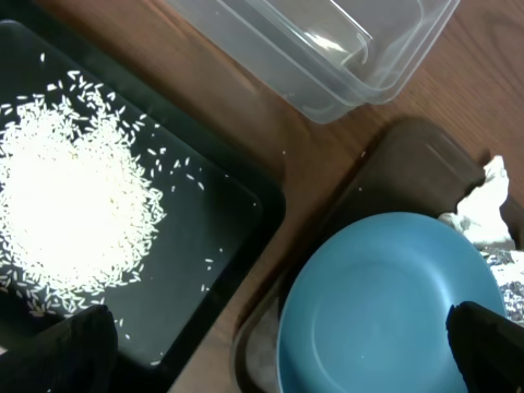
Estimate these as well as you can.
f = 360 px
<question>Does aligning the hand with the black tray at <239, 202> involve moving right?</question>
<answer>no</answer>
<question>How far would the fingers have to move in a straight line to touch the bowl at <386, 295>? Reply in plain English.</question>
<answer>The bowl at <386, 295> lies roughly 0.249 meters from the fingertips.</answer>
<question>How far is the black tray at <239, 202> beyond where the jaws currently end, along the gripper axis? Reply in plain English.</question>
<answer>The remaining forward travel before the fingers are even with the black tray at <239, 202> is 0.192 meters.</answer>
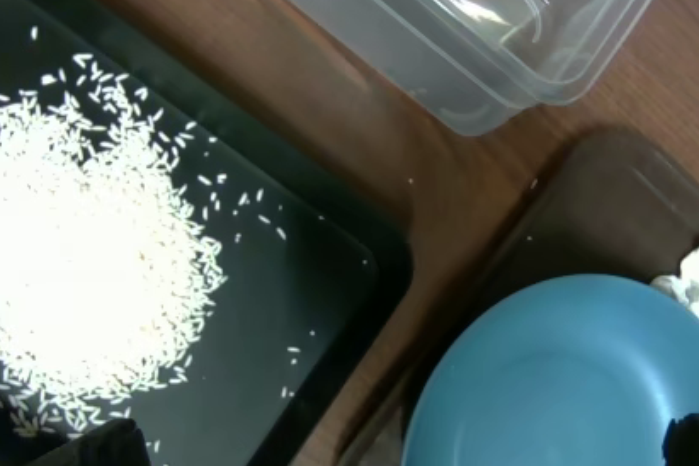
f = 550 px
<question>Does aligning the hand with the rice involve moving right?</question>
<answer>no</answer>
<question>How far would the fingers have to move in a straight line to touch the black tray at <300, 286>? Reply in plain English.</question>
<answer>The black tray lies roughly 0.200 meters from the fingertips.</answer>
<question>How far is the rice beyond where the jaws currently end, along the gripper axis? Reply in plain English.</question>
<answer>The remaining forward travel before the fingers are even with the rice is 0.159 meters.</answer>
